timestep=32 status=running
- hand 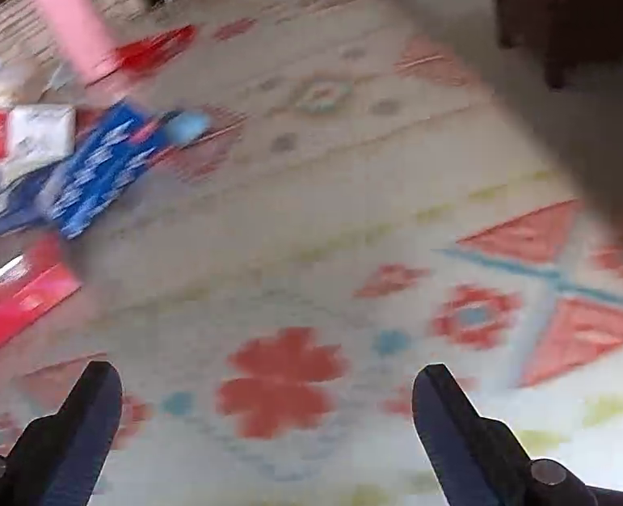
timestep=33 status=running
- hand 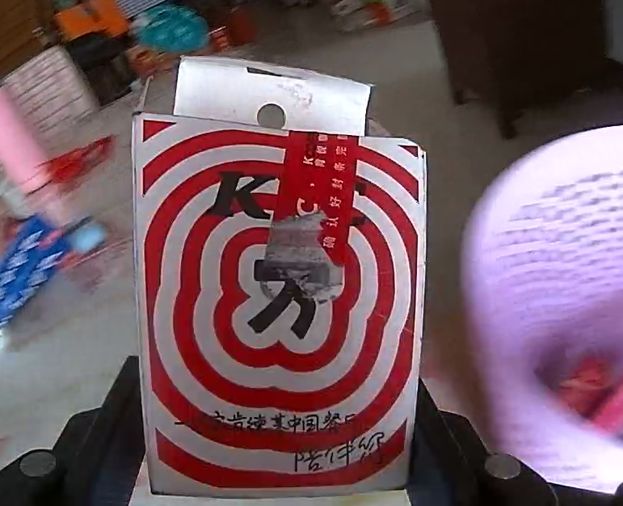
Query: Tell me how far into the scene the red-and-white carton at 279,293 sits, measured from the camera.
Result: 9.4 cm
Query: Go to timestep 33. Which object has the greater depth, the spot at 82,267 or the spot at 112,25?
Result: the spot at 112,25
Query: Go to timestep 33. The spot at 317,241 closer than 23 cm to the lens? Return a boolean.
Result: true
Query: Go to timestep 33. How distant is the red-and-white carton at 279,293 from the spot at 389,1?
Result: 316.8 cm
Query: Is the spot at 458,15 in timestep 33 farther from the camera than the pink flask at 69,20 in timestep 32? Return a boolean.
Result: true
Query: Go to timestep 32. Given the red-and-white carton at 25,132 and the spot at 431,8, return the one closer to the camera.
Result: the red-and-white carton at 25,132
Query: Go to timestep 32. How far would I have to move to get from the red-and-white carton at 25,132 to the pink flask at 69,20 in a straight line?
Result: 24.0 cm
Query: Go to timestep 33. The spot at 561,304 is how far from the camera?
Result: 32.7 cm
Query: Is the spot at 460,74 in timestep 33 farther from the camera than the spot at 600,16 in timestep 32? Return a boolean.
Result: true
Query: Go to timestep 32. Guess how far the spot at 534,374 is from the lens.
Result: 17.2 cm
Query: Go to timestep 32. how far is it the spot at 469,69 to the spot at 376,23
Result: 12.6 cm
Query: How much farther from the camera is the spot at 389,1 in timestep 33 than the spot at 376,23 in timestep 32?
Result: 239.2 cm
